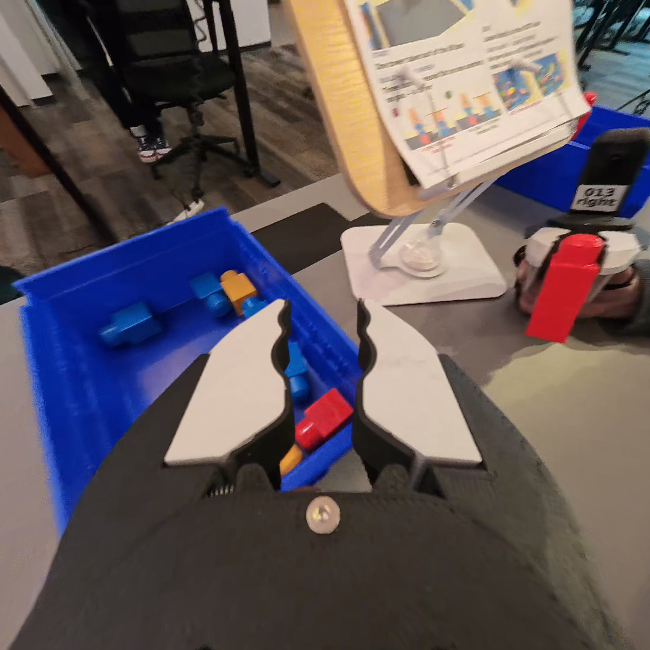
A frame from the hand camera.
In terms of distance to the camera, between the surface at x=405, y=84 and the surface at x=460, y=417 the larger belongs to the surface at x=405, y=84.
Relative to the camera, the surface at x=324, y=141 is deeper than the surface at x=456, y=30 by 200.0 centimeters.
The camera is separated from the surface at x=137, y=266 by 30.6 centimeters.
As for the surface at x=77, y=284 and the surface at x=258, y=451, the farther away is the surface at x=77, y=284.
Straight-line distance, the surface at x=405, y=84 to the surface at x=258, y=451: 28.3 centimeters.
The surface at x=77, y=284 and the surface at x=456, y=30 sit about 42.8 centimeters from each other.
